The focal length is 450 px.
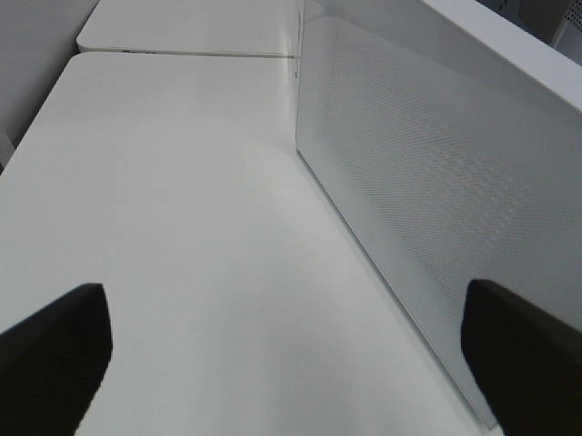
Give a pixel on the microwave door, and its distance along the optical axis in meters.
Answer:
[428, 191], 0.306 meters

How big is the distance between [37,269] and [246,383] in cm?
21.9

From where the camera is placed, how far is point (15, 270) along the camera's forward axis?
40.6 centimetres

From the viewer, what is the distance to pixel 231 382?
1.114 ft

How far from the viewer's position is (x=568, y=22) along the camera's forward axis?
43.9cm

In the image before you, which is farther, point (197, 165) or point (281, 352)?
point (197, 165)

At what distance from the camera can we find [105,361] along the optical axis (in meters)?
0.118

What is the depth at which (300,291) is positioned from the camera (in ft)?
1.283

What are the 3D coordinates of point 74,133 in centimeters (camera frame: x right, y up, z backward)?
(-25.4, 7.6, -53.3)

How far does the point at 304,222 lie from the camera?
443 millimetres

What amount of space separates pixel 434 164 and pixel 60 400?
25.2 cm

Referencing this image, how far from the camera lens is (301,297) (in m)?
0.387

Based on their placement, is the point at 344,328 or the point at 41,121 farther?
the point at 41,121

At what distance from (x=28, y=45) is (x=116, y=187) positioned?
0.812ft

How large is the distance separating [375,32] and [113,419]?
0.329 m

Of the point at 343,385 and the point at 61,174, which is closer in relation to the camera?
the point at 343,385

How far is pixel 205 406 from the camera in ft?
1.075

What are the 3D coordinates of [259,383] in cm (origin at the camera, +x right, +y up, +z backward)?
(-2.2, -14.0, -33.9)
